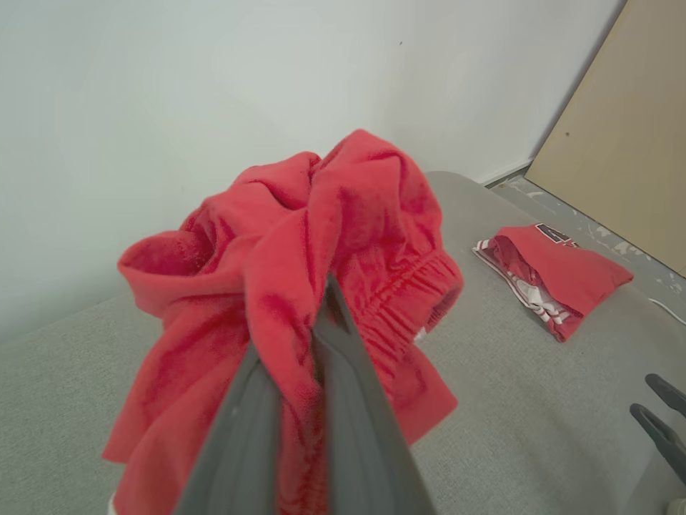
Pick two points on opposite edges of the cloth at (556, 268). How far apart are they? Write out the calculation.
Actual span ~ 14.9 cm
Opposite edges: (518, 227), (594, 307)
Apparent span = sqrt((594 - 518)**2 + (307 - 227)**2) = 110 px
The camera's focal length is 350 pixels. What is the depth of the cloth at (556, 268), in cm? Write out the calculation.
Distance from the camera = focal length * actual span / apparent span = 350 * 14.9 / 110 = 47.4 cm
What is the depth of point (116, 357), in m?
0.39
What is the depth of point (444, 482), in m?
0.32
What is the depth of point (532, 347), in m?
0.43
